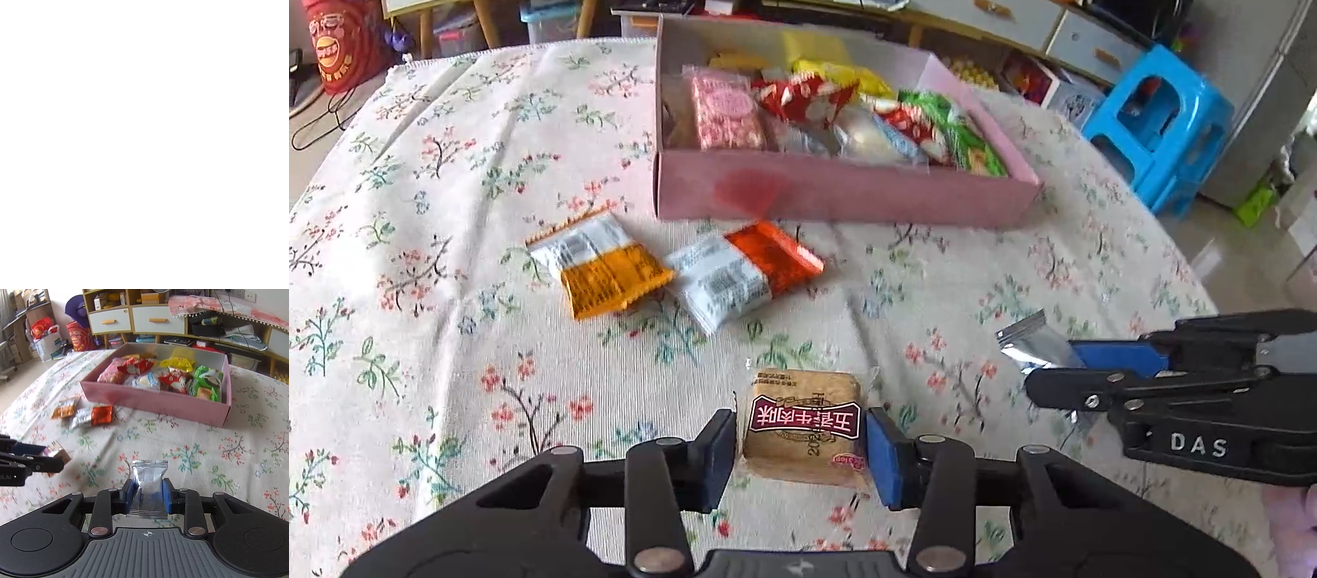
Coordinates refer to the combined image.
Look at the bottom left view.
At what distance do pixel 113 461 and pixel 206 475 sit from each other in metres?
0.120

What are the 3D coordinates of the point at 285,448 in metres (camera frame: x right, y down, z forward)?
(0.224, 0.020, 0.193)

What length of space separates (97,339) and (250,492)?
150.0cm

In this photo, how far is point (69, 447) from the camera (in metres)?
0.235

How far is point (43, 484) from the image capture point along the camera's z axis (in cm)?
19.5

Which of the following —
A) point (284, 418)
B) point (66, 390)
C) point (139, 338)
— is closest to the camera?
point (284, 418)

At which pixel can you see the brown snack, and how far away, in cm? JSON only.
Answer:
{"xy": [56, 452], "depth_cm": 17.2}

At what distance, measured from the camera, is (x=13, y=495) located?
7.24 inches

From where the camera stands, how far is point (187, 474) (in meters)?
0.192

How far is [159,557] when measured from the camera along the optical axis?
0.137ft

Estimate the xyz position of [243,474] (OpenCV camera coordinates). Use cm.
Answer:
(12.6, 5.0, 18.1)

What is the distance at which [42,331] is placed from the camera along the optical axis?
1228 mm

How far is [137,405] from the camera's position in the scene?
26.5 centimetres

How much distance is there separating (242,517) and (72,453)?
0.742 ft

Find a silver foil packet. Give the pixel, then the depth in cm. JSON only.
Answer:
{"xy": [149, 487], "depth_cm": 12.5}

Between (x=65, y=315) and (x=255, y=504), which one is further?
(x=65, y=315)

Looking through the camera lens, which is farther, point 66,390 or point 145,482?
point 66,390

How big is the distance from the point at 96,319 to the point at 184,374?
1210 millimetres

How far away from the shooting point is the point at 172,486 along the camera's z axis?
0.346 feet
